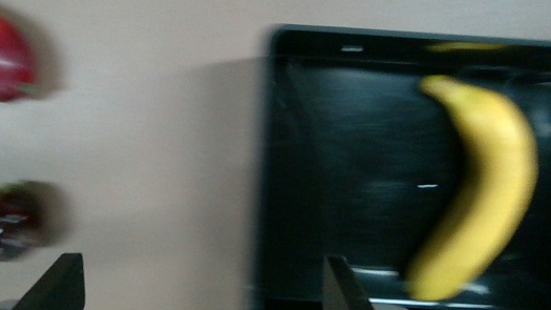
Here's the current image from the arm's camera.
<question>To remove the banana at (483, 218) from the shot by discarding one half, left or right, which half goes?</question>
<answer>right</answer>
<question>To move the dark maroon fruit at (9, 219) away from the middle of the image, do I slide it left or right?</question>
<answer>left</answer>
<question>Hooking the banana and towing it rightward across the picture would take it which way, toward the centre or away from the centre?</question>
<answer>away from the centre</answer>
<question>If the glossy black tray at (364, 156) were pushed sideways toward the image's nearest edge, would it go left or right?</question>
<answer>right</answer>
